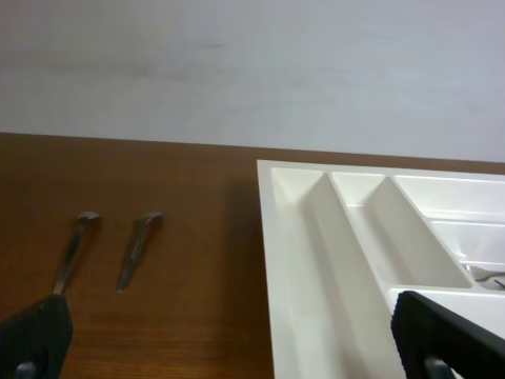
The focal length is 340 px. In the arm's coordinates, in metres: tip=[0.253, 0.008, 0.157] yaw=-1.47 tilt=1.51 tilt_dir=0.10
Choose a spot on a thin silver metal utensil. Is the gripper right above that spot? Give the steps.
Thin silver metal utensil: at (150, 216)
Spot straight below the gripper: below the picture
Offset right in the picture ≈ -0.093 m
Offset up in the picture ≈ 0.282 m
Picture right, in the arm's axes = (cos(yaw), sin(yaw)) = (cos(-1.47), sin(-1.47)) = (0.101, -0.995)
Picture up, in the arm's axes = (-sin(yaw), cos(yaw)) = (0.995, 0.101)
Move = offset right × picture right + offset up × picture up = -0.093 × (0.101, -0.995) + 0.282 × (0.995, 0.101) = (0.271, 0.121) m
Goal = tip + move = (0.253, 0.008) + (0.271, 0.121) = (0.524, 0.129) m
Length of the move = √(0.271² + 0.121²) = 0.297 m
Lined up (within 0.02 m)? 0.297 ≥ 0.02, so no
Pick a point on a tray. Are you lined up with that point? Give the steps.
Tray: at (377, 231)
Spot straight below the gripper: below the picture
Offset right in the picture ≈ 0.190 m
Offset up in the picture ≈ 0.281 m
Picture right, in the arm's axes = (cos(yaw), sin(yaw)) = (cos(-1.47), sin(-1.47)) = (0.101, -0.995)
Picture up, in the arm's axes = (-sin(yaw), cos(yaw)) = (0.995, 0.101)
Move = offset right × picture right + offset up × picture up = 0.190 × (0.101, -0.995) + 0.281 × (0.995, 0.101) = (0.299, -0.161) m
Goal = tip + move = (0.253, 0.008) + (0.299, -0.161) = (0.552, -0.153) m
Length of the move = √(0.299² + (-0.161)²) = 0.340 m
Lined up (within 0.02 m)? 0.340 ≥ 0.02, so no
